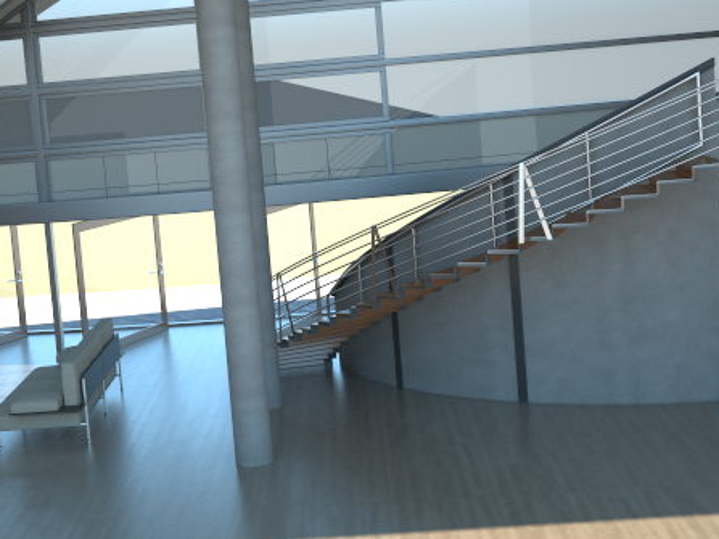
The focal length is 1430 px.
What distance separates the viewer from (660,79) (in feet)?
68.3

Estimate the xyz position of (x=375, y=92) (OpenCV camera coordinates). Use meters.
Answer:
(0.23, -2.51, 20.17)

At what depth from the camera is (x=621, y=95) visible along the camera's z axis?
2073cm

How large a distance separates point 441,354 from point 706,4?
7519 mm

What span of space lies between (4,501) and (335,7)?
9.14 m

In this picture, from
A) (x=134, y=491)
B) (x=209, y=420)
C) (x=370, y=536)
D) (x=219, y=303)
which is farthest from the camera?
(x=219, y=303)

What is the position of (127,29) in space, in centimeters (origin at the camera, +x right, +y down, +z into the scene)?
(-328, -340, 1993)

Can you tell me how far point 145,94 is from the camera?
2006 cm

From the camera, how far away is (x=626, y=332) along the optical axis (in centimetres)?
1562

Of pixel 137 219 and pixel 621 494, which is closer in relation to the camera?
pixel 621 494

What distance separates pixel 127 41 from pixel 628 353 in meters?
8.57

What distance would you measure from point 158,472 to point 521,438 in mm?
3682

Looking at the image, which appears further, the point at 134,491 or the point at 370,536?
the point at 134,491

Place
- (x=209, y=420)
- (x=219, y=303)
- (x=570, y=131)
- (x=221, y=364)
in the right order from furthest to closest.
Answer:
(x=219, y=303), (x=570, y=131), (x=221, y=364), (x=209, y=420)

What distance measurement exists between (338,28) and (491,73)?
227 centimetres

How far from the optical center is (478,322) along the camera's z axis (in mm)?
16247

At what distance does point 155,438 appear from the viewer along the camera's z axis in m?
15.7

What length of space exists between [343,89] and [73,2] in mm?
4044

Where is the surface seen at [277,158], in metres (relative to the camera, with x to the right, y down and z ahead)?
(-1.17, -1.58, 20.20)

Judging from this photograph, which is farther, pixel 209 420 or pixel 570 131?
pixel 570 131

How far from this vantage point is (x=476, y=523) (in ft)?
40.1

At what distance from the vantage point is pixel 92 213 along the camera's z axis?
20.1m

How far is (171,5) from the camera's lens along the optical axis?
65.1 ft
